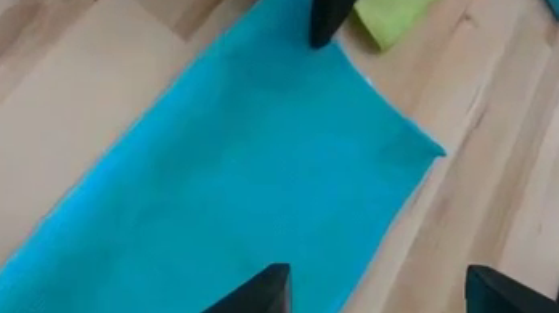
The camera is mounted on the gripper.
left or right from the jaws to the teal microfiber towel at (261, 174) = left
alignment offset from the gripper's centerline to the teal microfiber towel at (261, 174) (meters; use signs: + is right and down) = [-0.049, 0.029]
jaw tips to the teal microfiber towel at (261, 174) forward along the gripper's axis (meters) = 0.169
